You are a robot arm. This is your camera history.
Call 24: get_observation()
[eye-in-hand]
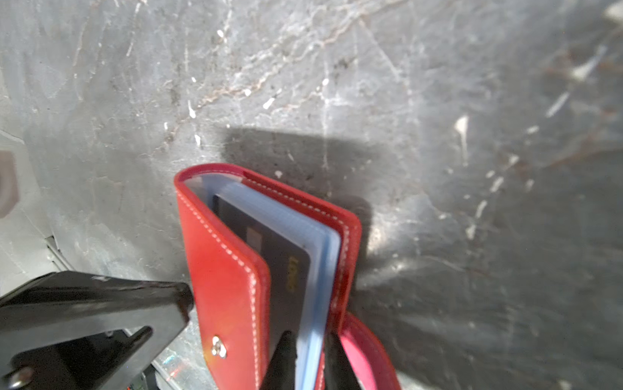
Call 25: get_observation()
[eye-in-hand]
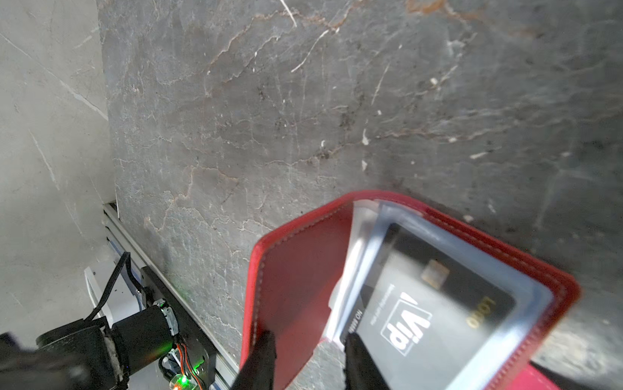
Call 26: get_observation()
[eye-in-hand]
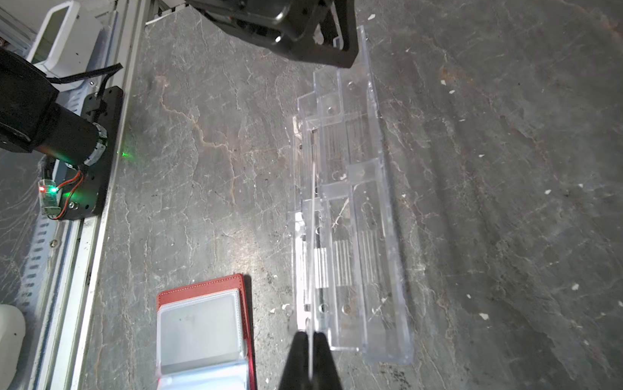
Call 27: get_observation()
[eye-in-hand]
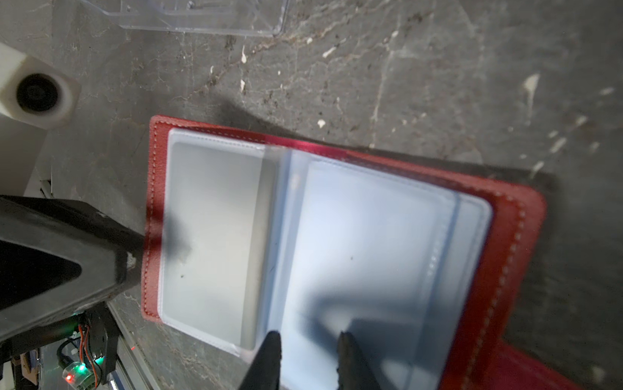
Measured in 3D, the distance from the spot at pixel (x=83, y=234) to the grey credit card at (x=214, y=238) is 5.6 cm.
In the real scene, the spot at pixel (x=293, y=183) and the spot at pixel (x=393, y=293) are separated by 5.1 cm, point to point.
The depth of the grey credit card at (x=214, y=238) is 11.5 cm.
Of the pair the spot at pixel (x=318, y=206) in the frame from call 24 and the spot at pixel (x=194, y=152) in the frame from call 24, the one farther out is the spot at pixel (x=194, y=152) in the frame from call 24.
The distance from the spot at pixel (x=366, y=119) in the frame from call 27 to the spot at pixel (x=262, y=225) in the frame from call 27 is 5.7 cm.
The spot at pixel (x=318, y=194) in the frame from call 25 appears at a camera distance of 16.4 cm.
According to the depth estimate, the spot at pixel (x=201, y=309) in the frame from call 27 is 12.4 cm from the camera.
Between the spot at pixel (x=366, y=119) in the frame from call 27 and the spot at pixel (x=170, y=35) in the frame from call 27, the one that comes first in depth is the spot at pixel (x=366, y=119) in the frame from call 27.
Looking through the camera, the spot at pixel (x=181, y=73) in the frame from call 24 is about 12.6 cm away.
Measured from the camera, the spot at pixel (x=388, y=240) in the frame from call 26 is 23.5 cm away.
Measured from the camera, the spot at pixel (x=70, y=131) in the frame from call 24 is 24.7 cm away.
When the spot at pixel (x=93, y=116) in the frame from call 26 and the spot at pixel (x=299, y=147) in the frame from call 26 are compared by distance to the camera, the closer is the spot at pixel (x=299, y=147) in the frame from call 26.
